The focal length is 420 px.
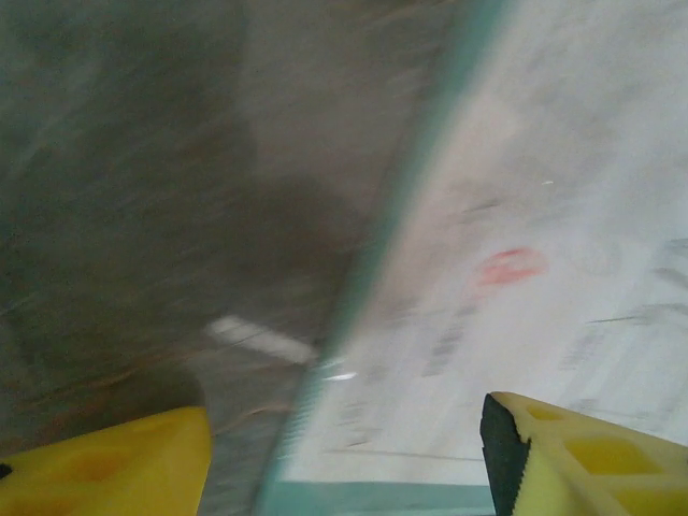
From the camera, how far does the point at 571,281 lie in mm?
126

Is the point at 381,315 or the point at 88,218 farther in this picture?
the point at 381,315

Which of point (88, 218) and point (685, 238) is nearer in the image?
point (88, 218)

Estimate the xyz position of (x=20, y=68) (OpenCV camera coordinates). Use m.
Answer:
(-0.046, -0.028, 0.061)

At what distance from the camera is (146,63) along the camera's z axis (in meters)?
0.07

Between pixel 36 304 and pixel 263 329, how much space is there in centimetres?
4.2

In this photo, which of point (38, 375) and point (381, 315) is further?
point (381, 315)

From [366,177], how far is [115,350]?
6.1cm

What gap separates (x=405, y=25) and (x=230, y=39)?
0.107 ft

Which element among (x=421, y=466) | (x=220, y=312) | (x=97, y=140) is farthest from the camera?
(x=421, y=466)

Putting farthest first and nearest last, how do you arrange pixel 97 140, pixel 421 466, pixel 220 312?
pixel 421 466, pixel 220 312, pixel 97 140

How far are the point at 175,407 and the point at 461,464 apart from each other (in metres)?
0.10

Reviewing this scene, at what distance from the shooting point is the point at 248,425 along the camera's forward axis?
10.2 centimetres

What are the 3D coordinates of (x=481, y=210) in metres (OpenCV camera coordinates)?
(0.035, -0.012, 0.103)

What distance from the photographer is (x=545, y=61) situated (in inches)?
3.65

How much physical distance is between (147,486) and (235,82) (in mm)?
66

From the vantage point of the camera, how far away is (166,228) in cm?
7.7

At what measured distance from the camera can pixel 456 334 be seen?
116mm

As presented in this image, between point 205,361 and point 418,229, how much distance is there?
56 mm

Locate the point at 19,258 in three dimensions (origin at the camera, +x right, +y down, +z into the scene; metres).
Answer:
(-0.053, 0.000, 0.070)

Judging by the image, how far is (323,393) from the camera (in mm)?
107

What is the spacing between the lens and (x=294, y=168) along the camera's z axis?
0.08 metres

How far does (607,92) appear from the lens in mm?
103
